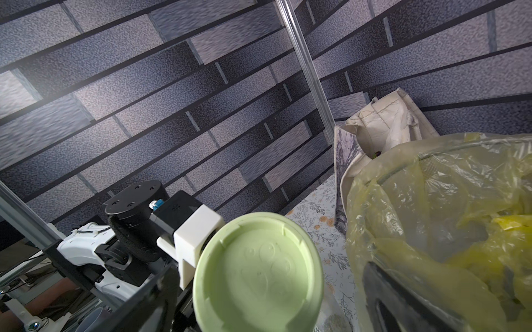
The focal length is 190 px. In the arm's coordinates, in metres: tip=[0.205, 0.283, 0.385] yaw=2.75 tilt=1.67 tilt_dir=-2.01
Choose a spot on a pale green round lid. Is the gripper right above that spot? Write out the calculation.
Pale green round lid: pixel (257, 288)
Going straight down, the gripper lands at: (288, 303)
Gap right in the image ≈ -0.015 m
Gap up in the image ≈ 0.007 m
Image right, in the arm's axes = (cos(yaw), sin(yaw)) = (cos(2.75), sin(2.75)) = (-0.924, 0.382)
Image up, in the arm's axes = (-sin(yaw), cos(yaw)) = (-0.382, -0.924)
Move = gap right × image right + gap up × image up = -0.015 × (-0.924, 0.382) + 0.007 × (-0.382, -0.924) = (0.011, -0.012) m
Target = tip + move = (0.205, 0.283) + (0.011, -0.012) = (0.216, 0.271) m
Length of the move = √(0.011² + (-0.012)²) = 0.016 m
Lined up (within 0.02 m)? 0.016 < 0.02, so yes
